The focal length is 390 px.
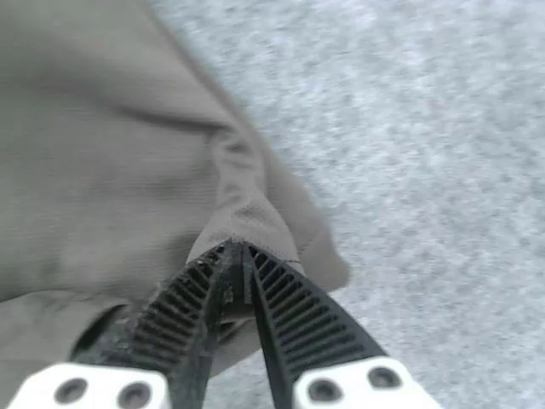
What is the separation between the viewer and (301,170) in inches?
6.51

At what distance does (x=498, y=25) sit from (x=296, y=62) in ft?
0.275

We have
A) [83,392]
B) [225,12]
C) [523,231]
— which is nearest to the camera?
[83,392]

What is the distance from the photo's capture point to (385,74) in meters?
0.157

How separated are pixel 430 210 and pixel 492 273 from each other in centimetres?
5.0

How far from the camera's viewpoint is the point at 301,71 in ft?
0.502

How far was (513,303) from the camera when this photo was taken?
0.650 ft

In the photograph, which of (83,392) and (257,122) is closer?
(83,392)

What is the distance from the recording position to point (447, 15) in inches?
6.01

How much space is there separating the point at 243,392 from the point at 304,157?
0.402 ft

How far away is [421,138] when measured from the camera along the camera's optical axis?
167 millimetres

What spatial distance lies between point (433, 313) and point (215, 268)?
132 mm

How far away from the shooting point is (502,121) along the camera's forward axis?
0.168 metres

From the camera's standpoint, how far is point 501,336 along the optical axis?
20.4cm

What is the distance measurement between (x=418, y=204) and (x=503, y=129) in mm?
48

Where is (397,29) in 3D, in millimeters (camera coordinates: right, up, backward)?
(51, 67, -152)

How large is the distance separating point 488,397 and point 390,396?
0.190 meters

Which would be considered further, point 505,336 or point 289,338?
point 505,336

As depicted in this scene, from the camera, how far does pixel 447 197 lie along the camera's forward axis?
0.176 m

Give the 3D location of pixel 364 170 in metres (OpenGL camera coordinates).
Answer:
(0.042, 0.013, -0.168)

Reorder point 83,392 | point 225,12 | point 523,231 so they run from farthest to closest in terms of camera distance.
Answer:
point 523,231 > point 225,12 > point 83,392

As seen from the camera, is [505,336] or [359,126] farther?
[505,336]

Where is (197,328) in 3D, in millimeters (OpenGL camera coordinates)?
(-16, -31, -92)
